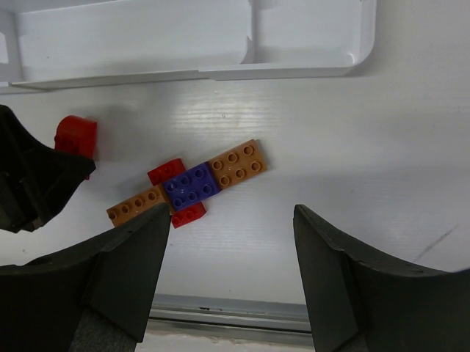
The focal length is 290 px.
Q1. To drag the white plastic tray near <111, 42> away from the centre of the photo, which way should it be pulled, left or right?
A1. left

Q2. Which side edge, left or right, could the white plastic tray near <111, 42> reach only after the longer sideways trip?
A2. right

